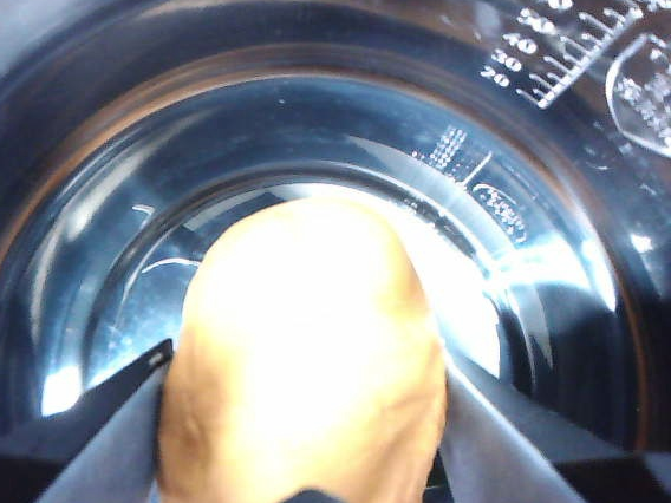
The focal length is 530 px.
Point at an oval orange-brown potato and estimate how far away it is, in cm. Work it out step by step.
Pixel: (303, 357)
Endpoints: (302, 200), (302, 489)
Apparent size = 489 - 200 = 289 px
Actual size ~ 5.3 cm
Depth = focal length * actual size / apparent size = 530 * 5.3 / 289 = 9.7 cm
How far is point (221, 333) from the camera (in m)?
0.10
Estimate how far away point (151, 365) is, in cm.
11.2
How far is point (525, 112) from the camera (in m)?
0.12
